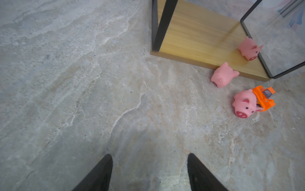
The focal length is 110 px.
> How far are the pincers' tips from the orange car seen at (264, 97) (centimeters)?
That's about 24.1 cm.
